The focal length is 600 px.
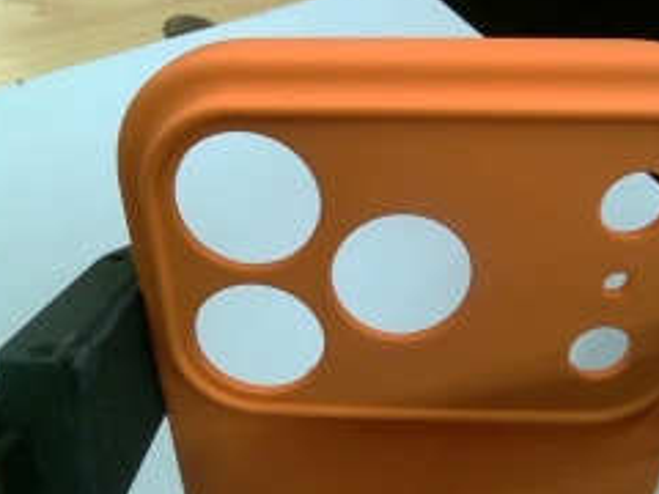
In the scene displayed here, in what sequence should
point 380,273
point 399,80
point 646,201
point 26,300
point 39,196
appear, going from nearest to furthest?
point 399,80
point 26,300
point 39,196
point 380,273
point 646,201

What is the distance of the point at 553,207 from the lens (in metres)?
0.07

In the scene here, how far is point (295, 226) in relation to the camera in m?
0.37

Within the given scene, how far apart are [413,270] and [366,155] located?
31.5cm

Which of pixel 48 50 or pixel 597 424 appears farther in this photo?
pixel 48 50

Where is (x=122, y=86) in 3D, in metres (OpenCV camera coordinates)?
(-0.134, -0.104, 0.393)

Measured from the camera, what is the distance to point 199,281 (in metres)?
0.08

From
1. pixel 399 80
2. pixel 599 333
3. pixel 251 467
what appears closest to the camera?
pixel 399 80

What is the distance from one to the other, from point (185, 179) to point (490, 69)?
1.044 feet

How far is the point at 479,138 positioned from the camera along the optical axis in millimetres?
67

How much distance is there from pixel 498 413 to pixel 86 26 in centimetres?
45.6

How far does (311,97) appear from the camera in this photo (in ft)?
0.22

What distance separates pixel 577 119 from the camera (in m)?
0.07

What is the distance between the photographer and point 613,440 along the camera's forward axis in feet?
0.28

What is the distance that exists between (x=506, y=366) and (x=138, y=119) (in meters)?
0.06

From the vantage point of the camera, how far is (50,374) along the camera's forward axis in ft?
0.21

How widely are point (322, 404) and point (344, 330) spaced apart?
0.01 m

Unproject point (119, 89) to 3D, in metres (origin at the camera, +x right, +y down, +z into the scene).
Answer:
(-0.134, -0.101, 0.390)

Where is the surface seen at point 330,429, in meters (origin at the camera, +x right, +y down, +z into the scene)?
(0.000, 0.026, 0.086)

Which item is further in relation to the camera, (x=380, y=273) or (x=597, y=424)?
(x=380, y=273)

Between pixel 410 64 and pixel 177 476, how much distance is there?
0.25m

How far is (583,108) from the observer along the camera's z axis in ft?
0.21

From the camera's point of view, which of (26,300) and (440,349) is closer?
(440,349)
